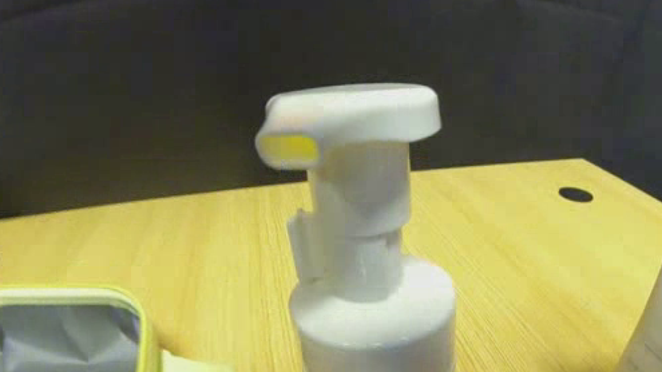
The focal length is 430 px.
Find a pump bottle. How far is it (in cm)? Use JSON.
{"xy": [372, 320], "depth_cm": 10.1}
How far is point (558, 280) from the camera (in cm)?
41.7
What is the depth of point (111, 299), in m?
0.277
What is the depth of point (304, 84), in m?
0.528
